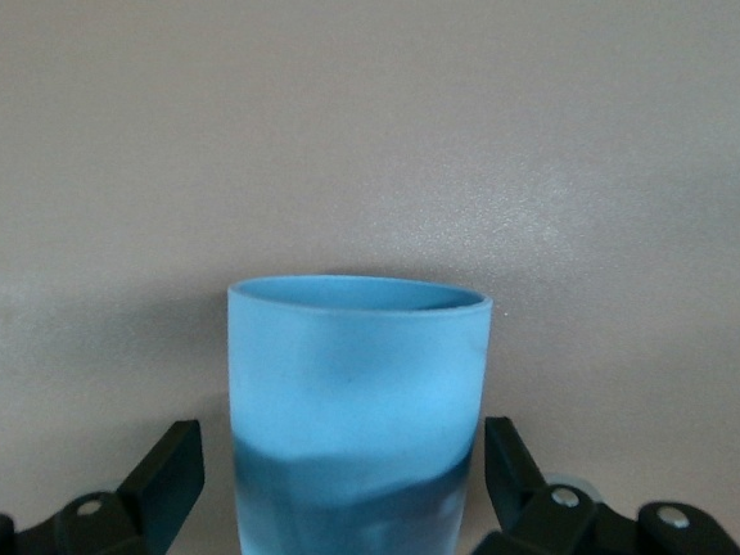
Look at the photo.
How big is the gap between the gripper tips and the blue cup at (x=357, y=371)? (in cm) 5.3 cm
